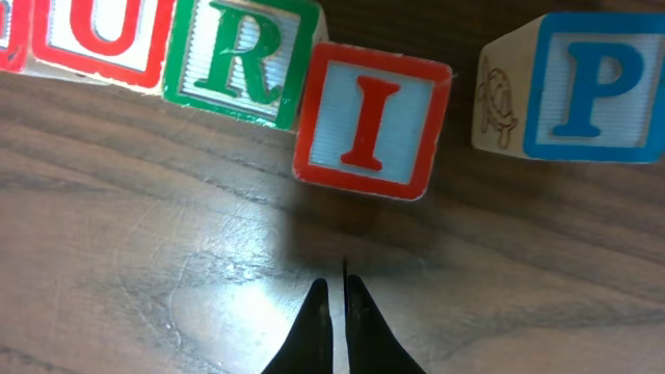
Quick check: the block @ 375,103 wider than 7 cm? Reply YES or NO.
NO

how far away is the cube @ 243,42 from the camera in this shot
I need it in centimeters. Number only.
7.1

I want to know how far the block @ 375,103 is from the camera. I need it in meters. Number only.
0.072

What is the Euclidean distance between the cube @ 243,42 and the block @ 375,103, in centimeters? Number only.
3.1

